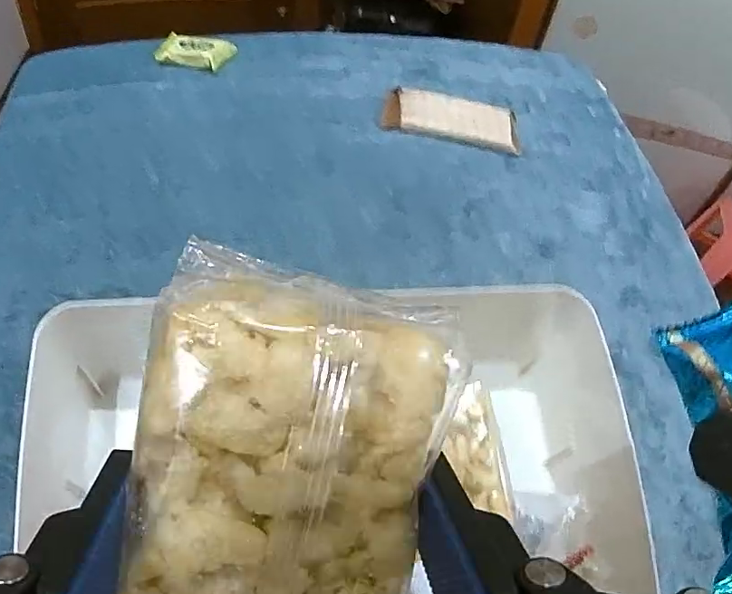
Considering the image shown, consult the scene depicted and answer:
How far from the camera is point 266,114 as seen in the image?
48.6 centimetres

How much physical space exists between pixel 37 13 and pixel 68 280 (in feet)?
5.061

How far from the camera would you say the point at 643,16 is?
3.016 feet

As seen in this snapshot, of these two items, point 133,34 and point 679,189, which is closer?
point 679,189

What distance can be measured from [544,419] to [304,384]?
1.002 feet

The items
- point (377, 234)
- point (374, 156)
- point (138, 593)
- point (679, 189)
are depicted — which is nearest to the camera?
point (138, 593)

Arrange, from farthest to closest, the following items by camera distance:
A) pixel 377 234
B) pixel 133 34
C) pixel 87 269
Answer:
pixel 133 34
pixel 377 234
pixel 87 269

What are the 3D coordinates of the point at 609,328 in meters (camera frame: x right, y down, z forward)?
(0.199, 0.023, 0.422)

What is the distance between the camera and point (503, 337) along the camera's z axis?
356 millimetres

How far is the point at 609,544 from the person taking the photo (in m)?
0.280

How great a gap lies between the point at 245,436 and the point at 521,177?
0.453 metres

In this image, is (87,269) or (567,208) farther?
(567,208)

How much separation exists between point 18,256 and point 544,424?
1.332ft

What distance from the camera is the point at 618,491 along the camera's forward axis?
281 mm

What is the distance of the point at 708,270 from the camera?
1.256 meters

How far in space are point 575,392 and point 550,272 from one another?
13.5 centimetres

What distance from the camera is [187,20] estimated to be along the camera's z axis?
150.6cm

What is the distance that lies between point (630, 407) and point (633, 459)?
0.131 meters

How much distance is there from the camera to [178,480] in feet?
0.299

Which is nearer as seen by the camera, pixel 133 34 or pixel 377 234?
pixel 377 234

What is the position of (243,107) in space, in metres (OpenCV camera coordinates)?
(-0.109, -0.177, 0.488)

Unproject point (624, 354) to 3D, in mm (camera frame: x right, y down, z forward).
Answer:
(209, 43, 412)

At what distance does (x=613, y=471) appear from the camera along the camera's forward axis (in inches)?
11.34
